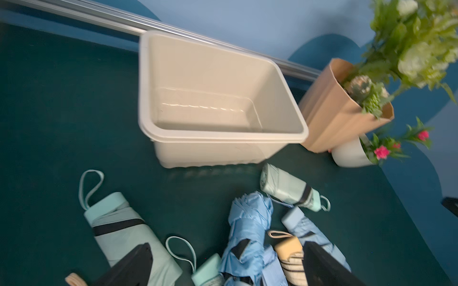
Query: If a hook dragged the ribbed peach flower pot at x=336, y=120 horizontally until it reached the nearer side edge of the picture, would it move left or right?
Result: right
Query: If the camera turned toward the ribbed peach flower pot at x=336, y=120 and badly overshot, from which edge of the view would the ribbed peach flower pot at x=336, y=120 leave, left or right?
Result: left
